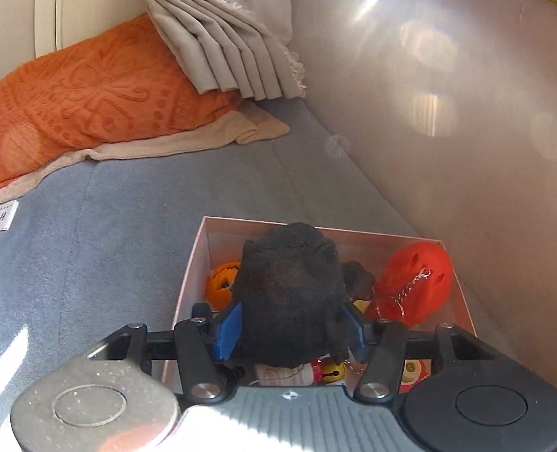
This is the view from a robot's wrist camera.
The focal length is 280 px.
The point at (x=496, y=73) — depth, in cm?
17.3
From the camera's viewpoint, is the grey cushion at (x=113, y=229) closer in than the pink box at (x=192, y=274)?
nope
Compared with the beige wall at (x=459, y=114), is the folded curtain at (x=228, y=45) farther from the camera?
yep
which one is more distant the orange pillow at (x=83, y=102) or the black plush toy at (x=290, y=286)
orange pillow
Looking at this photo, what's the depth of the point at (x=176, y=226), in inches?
10.8
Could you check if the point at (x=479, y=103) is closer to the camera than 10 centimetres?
nope
